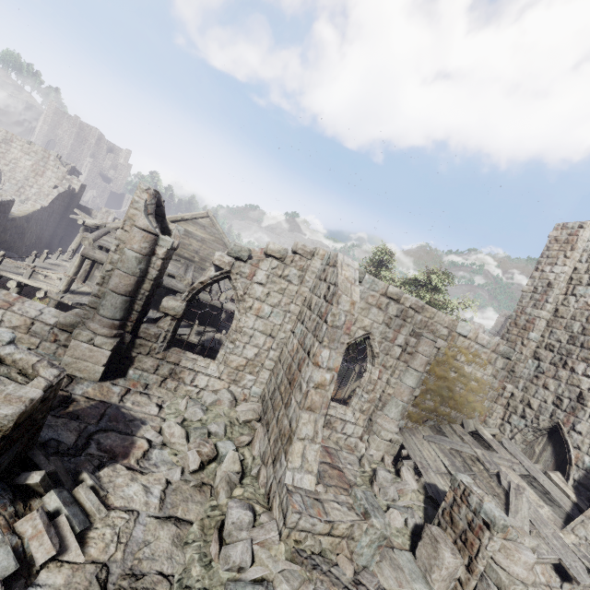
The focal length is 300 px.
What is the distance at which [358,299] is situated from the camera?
7.69 metres

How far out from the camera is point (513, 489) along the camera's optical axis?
356 inches

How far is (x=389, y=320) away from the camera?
421 inches

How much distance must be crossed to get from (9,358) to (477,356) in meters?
13.9

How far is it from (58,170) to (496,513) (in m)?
36.7

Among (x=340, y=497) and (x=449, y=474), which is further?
(x=449, y=474)

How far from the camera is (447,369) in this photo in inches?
458

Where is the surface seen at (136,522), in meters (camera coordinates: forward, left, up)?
(4.93, 2.64, -3.79)

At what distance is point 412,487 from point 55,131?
99.9 meters

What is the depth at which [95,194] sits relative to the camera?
222ft

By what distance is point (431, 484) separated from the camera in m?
9.13

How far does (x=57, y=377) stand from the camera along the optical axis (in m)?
4.64

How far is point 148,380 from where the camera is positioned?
9016 millimetres

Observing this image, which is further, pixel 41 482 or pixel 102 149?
pixel 102 149

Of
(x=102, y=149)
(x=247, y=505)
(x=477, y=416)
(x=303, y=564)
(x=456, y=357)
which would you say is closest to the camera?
(x=303, y=564)

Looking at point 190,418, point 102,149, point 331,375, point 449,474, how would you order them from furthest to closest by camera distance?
point 102,149 > point 449,474 > point 190,418 > point 331,375

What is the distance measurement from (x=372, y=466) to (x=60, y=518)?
28.4 feet

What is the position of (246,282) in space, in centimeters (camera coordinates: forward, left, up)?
(926, 152, 39)

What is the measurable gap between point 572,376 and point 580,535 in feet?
16.6

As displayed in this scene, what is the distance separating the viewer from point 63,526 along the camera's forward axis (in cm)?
416

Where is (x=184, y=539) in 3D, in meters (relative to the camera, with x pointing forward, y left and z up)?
(5.00, 1.87, -4.15)

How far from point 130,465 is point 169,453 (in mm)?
909

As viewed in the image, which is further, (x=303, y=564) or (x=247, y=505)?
(x=247, y=505)
